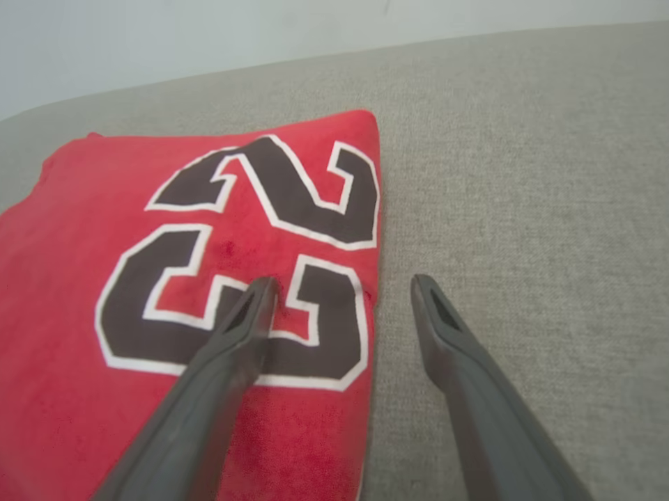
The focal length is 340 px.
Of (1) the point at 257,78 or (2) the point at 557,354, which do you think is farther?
(1) the point at 257,78

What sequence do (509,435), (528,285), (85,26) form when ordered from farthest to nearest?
(85,26)
(528,285)
(509,435)

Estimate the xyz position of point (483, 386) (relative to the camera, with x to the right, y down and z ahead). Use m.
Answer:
(0.031, 0.028, 0.068)

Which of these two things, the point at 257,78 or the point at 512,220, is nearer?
the point at 512,220

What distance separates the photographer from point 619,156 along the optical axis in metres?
0.14

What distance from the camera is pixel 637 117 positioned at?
15.5 cm

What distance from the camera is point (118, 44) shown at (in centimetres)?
56.3

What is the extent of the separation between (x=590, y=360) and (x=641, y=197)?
0.243 ft

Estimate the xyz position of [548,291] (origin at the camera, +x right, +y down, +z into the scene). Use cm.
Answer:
(7.2, 1.4, 11.0)

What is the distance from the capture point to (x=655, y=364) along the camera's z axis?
0.09m

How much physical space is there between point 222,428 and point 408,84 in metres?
0.22

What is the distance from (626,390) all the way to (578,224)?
62 millimetres

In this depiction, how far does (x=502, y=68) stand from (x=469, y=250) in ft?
0.51

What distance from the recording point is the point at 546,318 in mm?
105

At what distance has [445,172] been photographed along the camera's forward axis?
158 millimetres

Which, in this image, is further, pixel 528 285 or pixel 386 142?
pixel 386 142

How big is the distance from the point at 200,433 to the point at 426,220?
0.11m

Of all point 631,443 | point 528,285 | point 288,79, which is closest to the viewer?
point 631,443

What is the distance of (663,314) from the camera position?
3.77 inches

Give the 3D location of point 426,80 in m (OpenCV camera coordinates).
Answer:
(0.060, -0.110, 0.225)

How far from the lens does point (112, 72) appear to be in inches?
23.56

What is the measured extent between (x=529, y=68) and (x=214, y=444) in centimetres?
25.2

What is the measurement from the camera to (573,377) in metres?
0.09
